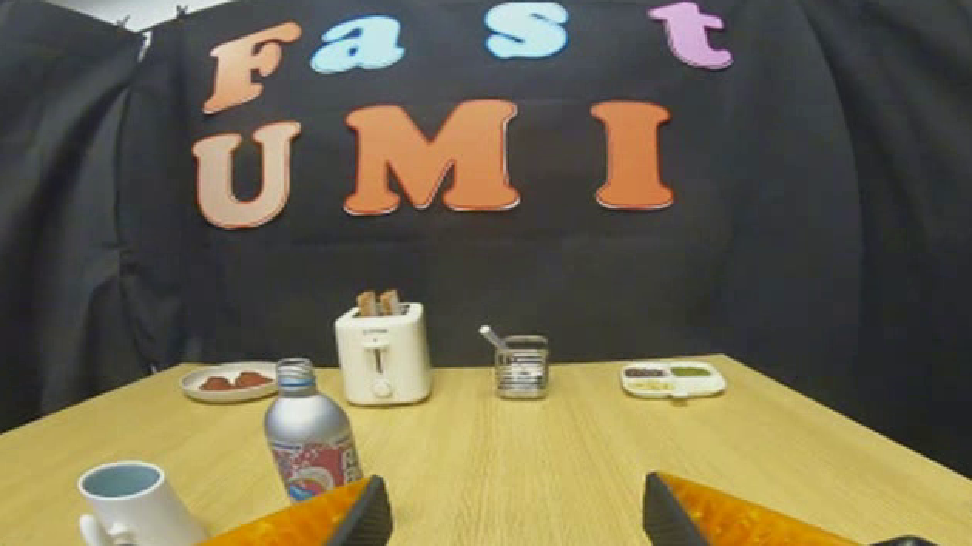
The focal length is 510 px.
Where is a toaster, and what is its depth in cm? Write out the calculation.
Position in the image: (384, 353)
Opposite edges: (338, 361), (428, 350)
Apparent size = √((428 - 338)² + (361 - 350)²) = 91 px
True size ≈ 14.0 cm
Distance = focal length × true size / apparent size = 510 × 14.0 / 91 = 78.5 cm
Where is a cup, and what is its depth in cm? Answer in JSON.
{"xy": [136, 503], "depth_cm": 26.8}
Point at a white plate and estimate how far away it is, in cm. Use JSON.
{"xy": [227, 383], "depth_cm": 78.2}
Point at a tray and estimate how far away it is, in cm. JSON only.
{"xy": [673, 380], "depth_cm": 77.1}
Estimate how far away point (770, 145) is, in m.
0.90
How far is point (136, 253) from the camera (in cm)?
93.2
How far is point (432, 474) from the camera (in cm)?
53.2
